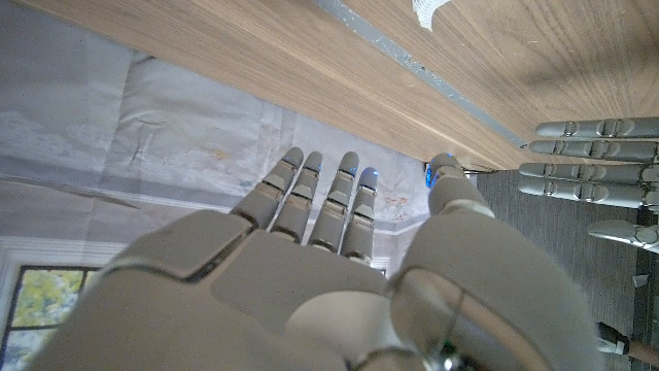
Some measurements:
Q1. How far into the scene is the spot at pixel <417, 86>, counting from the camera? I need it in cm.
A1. 32.6 cm

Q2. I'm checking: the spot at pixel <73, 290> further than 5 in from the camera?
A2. yes

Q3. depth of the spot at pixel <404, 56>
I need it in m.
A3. 0.269 m

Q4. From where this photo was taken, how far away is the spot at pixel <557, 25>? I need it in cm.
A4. 20.3 cm

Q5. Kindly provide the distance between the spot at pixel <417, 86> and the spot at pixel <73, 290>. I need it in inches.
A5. 20.8 in

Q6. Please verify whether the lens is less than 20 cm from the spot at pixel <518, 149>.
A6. no

